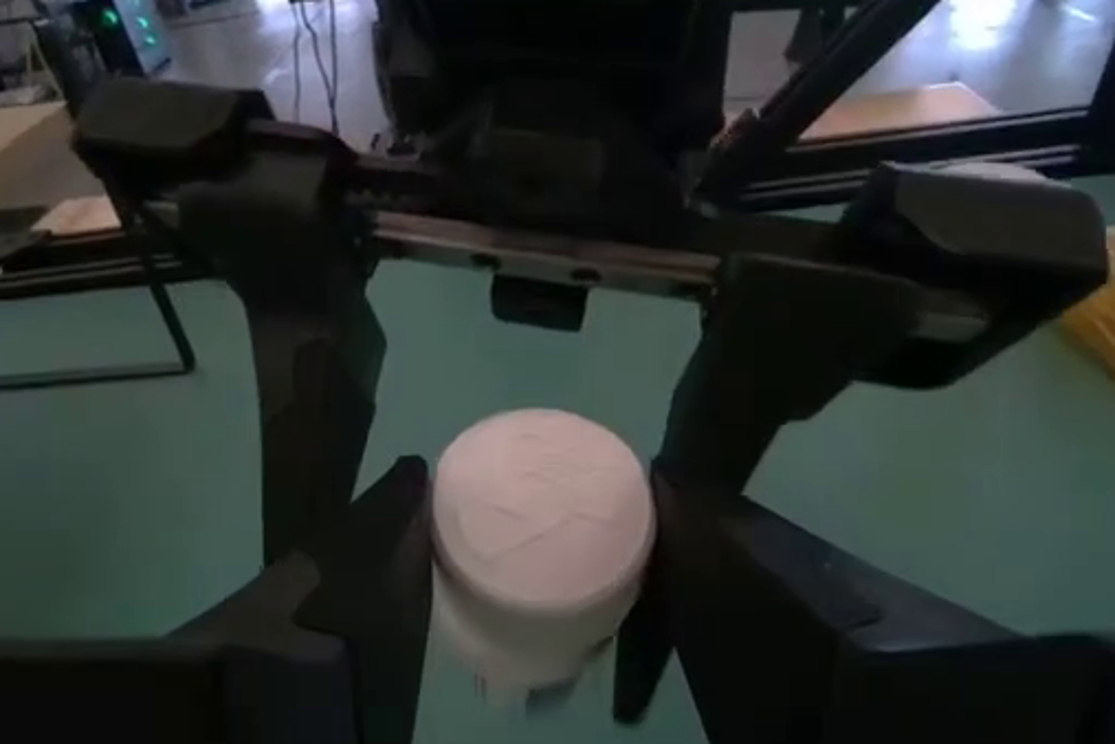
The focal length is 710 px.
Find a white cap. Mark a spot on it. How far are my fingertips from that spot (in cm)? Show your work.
Where the fingertips would meet: pixel (545, 494), depth: about 11.0 cm
White cap: pixel (544, 498), depth: about 10.7 cm
Forward = object depth - fingertip depth = 10.7 - 11.0 = -0.3 cm
Right of the fingertips: about 0.0 cm
Down from the fingertips: about 0.0 cm
Straight-line distance = sqrt(forward^2 + right^2 + down^2) = sqrt((-0.3)^2 + 0.0^2 + 0.0^2) = 0.3 cm
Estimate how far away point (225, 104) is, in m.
0.129
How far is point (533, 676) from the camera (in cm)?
10.9
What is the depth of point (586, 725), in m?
0.218
